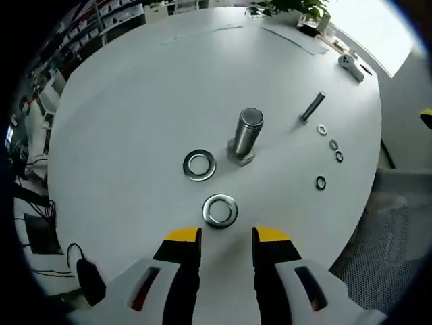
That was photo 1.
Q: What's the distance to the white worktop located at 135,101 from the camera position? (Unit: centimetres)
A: 18.7 centimetres
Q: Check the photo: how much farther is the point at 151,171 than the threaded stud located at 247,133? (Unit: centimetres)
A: 3.7 centimetres
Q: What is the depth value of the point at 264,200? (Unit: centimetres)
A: 14.7 centimetres
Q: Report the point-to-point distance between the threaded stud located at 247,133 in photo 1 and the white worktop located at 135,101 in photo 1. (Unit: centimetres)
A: 19.6 centimetres
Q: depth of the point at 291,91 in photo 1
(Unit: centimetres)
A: 20.7 centimetres
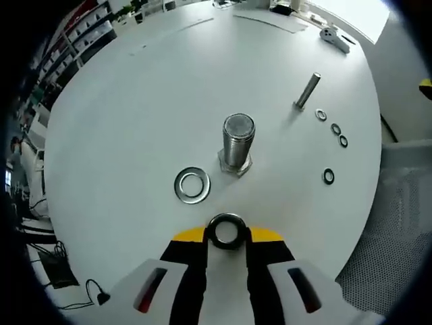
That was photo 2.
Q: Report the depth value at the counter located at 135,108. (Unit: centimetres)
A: 16.7 centimetres
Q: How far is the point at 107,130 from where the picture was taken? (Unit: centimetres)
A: 15.9 centimetres
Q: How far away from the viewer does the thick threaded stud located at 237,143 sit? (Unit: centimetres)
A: 8.6 centimetres
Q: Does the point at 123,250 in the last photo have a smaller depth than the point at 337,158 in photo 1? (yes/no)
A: yes
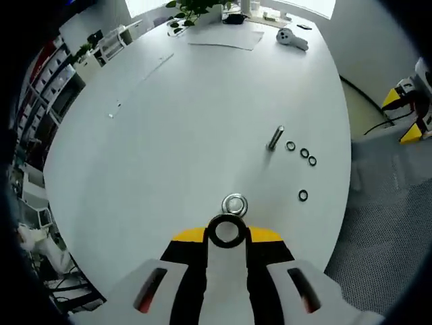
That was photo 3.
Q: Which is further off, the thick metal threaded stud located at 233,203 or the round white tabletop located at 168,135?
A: the round white tabletop
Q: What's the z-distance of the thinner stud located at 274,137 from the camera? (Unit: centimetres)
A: 19.9 centimetres
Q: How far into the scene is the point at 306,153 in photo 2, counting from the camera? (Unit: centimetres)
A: 14.4 centimetres
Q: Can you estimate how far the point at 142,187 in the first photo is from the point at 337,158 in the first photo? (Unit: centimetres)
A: 27.2 centimetres
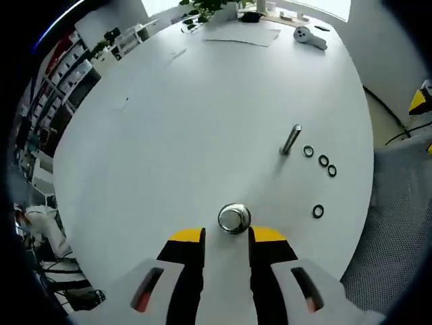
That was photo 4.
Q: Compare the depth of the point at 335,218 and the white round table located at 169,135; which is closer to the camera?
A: the point at 335,218
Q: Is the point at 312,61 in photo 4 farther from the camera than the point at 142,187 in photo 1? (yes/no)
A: yes
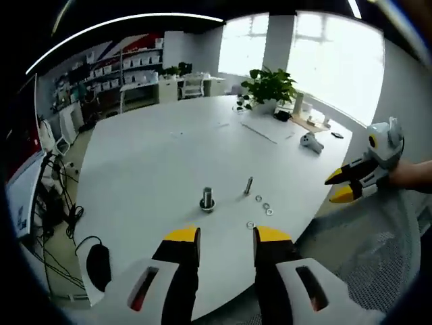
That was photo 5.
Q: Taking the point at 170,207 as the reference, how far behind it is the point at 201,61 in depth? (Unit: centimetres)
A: 402.7 centimetres
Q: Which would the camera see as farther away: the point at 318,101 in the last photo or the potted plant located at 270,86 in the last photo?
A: the point at 318,101 in the last photo
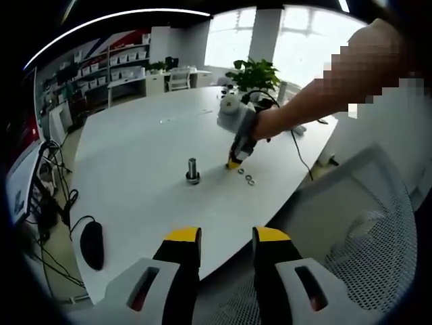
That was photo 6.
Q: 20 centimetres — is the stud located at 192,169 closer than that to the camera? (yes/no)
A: no
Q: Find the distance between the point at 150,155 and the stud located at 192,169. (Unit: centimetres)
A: 18.3 centimetres
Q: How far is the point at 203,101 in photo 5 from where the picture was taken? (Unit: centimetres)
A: 107.9 centimetres
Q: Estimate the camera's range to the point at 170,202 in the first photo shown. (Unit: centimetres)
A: 14.2 centimetres
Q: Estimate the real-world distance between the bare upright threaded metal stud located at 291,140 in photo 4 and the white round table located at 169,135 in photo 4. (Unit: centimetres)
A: 19.0 centimetres
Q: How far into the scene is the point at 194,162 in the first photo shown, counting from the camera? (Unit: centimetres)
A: 15.8 centimetres
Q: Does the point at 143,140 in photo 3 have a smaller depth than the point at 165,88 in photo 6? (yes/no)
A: yes
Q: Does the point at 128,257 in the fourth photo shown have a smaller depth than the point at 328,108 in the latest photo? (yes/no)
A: yes
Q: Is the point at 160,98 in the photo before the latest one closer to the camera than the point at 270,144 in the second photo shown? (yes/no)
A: no
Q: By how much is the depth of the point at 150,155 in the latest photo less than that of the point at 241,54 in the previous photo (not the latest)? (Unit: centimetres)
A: 245.2 centimetres
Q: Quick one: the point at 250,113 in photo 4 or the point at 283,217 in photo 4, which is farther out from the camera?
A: the point at 250,113 in photo 4
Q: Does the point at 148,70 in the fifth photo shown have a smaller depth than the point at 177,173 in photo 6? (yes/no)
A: no
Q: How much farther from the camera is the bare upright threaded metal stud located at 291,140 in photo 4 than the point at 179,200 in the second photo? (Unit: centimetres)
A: 2.5 centimetres
